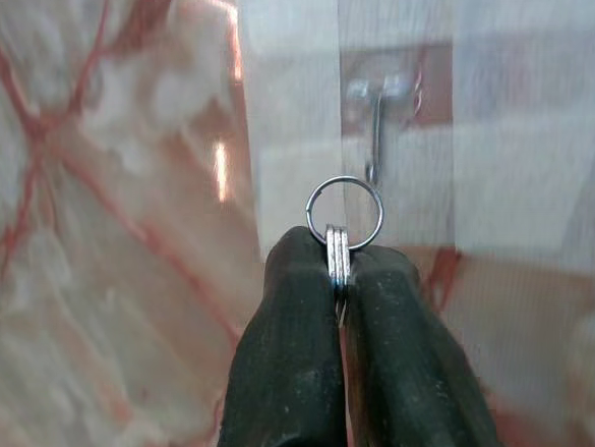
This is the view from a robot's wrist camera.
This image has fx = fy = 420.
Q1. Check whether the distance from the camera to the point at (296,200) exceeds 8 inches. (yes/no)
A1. No.

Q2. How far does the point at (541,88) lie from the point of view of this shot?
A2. 3.6 inches.

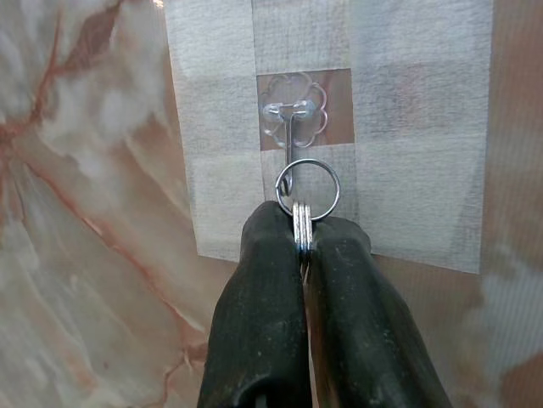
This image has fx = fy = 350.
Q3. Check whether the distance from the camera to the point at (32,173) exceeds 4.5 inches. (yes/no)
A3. Yes.

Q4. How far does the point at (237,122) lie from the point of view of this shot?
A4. 4.3 inches.

